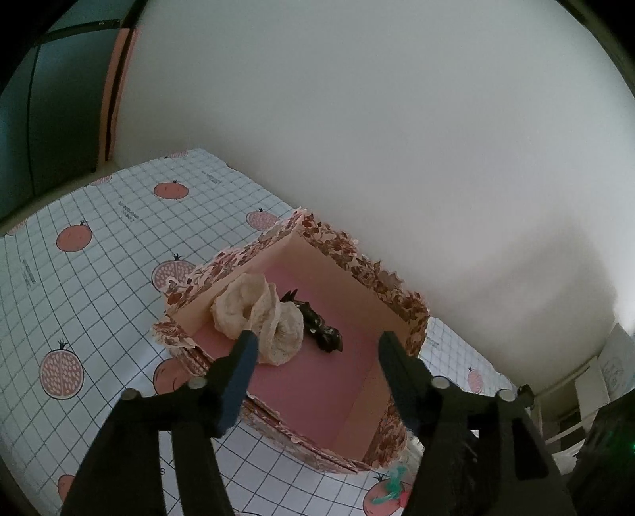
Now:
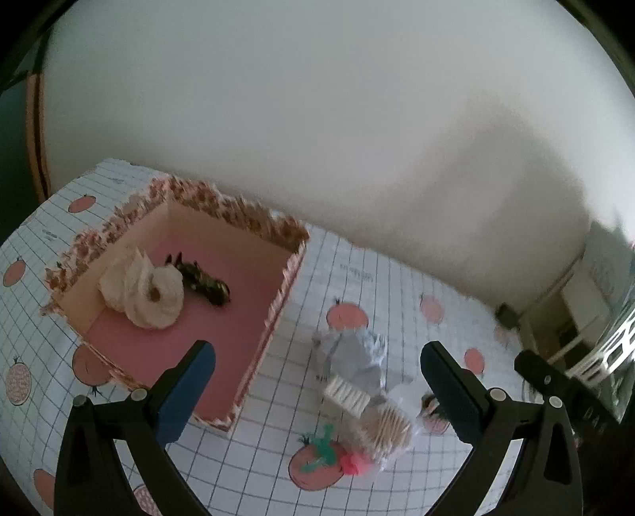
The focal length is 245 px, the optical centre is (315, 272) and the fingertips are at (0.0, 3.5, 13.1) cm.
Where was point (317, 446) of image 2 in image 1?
[390, 484]
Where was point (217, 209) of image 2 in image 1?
[348, 262]
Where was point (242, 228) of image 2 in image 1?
[367, 286]
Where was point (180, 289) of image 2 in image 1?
[302, 331]
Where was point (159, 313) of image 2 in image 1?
[274, 349]
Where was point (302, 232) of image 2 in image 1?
[421, 308]
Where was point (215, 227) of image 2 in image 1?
[335, 274]
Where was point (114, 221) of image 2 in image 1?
[253, 245]
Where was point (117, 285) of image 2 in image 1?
[232, 309]
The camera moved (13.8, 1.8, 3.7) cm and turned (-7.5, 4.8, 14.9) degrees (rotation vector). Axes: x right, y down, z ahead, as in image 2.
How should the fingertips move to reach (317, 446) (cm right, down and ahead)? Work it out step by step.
Same point in image 1: (390, 484)
Lens distortion: too large to triangulate
Depth ≈ 23.2 cm
Right of the camera ≈ 0.3 cm
Down from the camera ≈ 20.1 cm
Offset = (right, down, depth) - fingertips = (0.3, 20.1, 23.2) - (0.0, 3.5, 13.1) = (0.3, 16.6, 10.1) cm
Between the fingers? no
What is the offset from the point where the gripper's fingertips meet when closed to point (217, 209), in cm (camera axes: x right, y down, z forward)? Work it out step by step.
Same point in image 1: (348, 262)
Lens distortion: too large to triangulate
Depth ≈ 30.0 cm
Right of the camera ≈ -13.1 cm
Down from the camera ≈ -8.4 cm
Offset = (right, down, depth) - fingertips = (-13.1, -8.4, 30.0) - (0.0, 3.5, 13.1) = (-13.1, -11.9, 16.9) cm
Between the fingers? no
